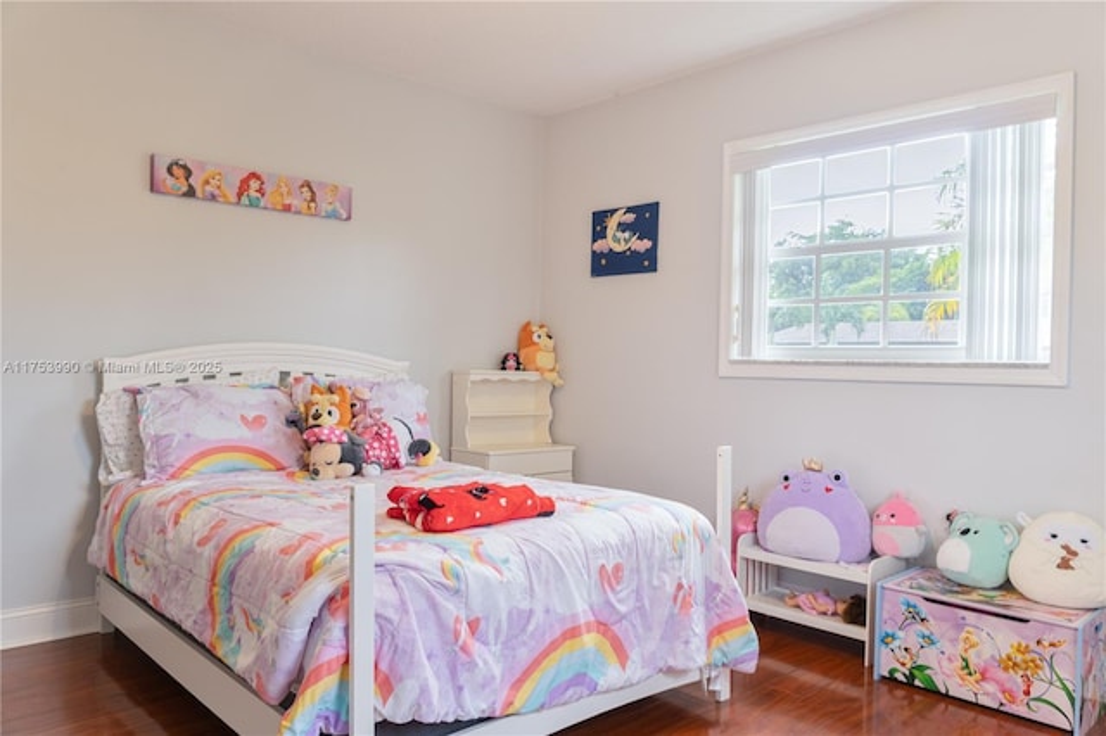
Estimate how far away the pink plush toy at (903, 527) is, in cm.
302.5
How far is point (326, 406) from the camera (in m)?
3.266
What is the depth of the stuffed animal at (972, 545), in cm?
275.0
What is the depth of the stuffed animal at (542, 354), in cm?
450.4
